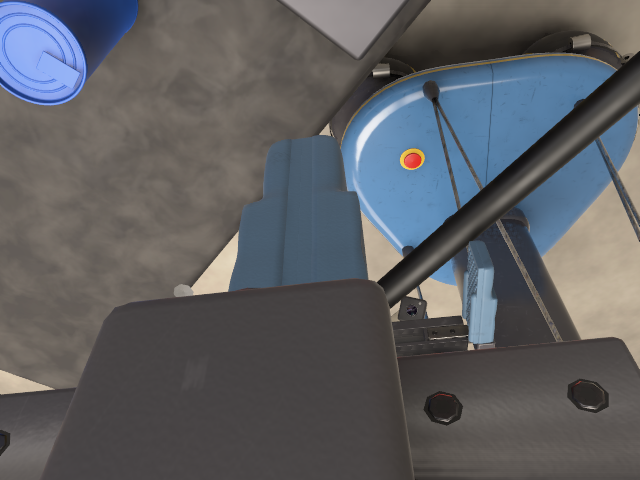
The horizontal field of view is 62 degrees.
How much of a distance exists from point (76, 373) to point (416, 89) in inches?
28.13

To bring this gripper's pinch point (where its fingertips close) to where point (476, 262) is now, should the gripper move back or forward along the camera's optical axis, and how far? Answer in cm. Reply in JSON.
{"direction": "forward", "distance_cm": 18.3}

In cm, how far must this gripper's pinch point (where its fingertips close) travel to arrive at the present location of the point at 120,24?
31.6

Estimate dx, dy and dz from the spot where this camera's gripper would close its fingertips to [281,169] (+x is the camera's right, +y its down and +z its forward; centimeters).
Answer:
(-0.7, 0.0, -2.2)

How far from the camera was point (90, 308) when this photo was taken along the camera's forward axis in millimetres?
668

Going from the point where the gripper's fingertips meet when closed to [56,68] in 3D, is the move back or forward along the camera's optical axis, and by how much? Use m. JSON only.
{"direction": "forward", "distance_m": 0.182}

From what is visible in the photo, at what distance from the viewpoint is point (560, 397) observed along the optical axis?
0.217 feet

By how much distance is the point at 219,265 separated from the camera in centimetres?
157.1

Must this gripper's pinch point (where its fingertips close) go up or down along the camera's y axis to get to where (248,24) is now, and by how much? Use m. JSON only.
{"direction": "up", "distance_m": 0.163}

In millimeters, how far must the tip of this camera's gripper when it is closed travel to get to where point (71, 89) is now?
264

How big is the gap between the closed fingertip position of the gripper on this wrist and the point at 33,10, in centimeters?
26.2

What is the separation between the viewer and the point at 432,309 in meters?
1.699

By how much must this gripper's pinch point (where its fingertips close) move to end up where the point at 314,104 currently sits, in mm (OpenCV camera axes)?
(-2, -108, 336)

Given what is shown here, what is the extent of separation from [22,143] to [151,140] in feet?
0.414

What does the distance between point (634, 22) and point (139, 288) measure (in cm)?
113.8

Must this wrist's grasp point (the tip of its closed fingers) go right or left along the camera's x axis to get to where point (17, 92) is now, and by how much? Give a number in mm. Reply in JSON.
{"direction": "left", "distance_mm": 196}

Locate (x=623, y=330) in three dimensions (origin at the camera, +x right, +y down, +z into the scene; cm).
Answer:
(101.2, 30.2, 177.0)

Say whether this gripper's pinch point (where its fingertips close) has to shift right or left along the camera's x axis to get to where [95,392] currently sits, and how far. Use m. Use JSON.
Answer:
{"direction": "left", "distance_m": 0.018}

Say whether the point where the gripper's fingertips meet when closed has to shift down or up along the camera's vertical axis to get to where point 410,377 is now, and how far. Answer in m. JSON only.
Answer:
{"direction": "down", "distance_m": 0.037}

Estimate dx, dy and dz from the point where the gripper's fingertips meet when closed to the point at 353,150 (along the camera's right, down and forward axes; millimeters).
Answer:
(67, -153, 862)
